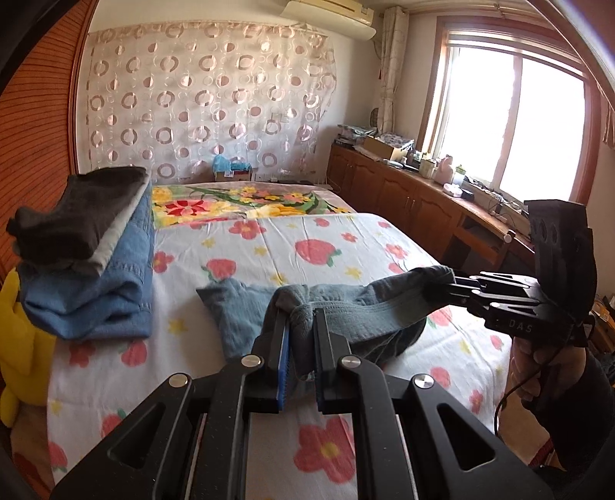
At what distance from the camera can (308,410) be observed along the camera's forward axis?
0.188 m

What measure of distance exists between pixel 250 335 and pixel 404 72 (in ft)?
7.764

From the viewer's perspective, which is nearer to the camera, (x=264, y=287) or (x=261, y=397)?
(x=261, y=397)

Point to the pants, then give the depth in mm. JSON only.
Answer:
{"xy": [238, 312], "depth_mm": 245}

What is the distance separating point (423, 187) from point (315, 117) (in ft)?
3.765

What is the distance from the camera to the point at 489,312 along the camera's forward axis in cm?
12.0

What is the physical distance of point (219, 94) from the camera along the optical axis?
1.460 m

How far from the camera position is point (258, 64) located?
1398 millimetres

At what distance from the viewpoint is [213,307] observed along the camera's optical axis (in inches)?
9.86

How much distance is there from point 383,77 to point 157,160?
2.084m

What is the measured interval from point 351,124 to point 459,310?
7.256 ft

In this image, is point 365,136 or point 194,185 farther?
point 365,136

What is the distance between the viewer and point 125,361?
18.2cm

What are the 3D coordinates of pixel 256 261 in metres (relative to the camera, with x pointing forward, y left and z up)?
(0.360, 0.069, -0.001)

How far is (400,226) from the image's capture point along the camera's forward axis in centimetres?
156.4

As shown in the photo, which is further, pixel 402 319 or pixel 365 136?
pixel 365 136

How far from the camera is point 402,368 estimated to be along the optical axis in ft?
0.780

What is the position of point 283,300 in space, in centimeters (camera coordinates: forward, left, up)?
(12.0, 0.9, -2.1)
